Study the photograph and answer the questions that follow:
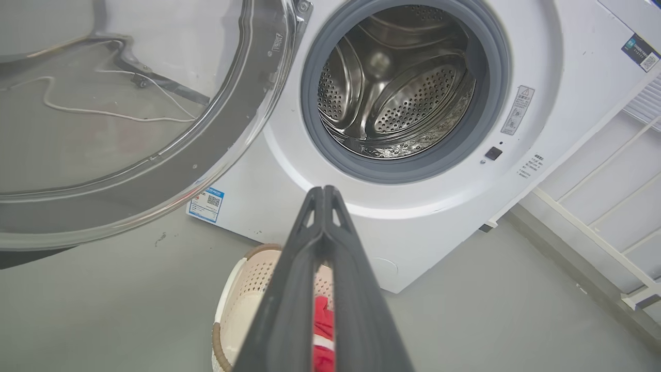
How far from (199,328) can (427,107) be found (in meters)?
0.834

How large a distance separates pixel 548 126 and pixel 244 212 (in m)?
0.625

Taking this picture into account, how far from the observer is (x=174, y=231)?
606 mm

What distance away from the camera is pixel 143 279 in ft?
1.640

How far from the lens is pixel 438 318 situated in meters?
0.756

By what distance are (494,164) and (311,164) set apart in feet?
1.181

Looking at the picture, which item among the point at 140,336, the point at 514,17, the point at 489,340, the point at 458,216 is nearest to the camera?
the point at 514,17

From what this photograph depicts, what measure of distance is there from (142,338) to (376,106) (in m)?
0.816

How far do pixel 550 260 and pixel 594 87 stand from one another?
1.487 m

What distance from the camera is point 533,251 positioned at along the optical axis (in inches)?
55.32

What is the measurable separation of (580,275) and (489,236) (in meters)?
0.693

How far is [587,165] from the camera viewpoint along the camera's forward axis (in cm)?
135.4

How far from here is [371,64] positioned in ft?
2.501

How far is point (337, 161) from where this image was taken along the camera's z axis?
519 millimetres

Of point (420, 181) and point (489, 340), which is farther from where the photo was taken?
point (489, 340)

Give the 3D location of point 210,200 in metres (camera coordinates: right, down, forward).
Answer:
(-0.274, 0.051, 0.585)

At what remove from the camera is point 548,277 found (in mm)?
1252

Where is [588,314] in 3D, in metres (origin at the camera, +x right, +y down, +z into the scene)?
(1.273, 0.665, 1.150)

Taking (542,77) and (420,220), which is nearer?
(542,77)

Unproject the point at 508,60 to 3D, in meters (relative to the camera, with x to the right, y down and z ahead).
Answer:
(0.283, -0.187, 0.386)

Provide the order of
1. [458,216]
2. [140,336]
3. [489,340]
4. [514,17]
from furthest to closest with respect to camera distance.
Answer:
1. [489,340]
2. [458,216]
3. [140,336]
4. [514,17]

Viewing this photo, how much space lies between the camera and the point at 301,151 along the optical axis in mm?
511

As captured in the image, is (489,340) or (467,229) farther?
(489,340)
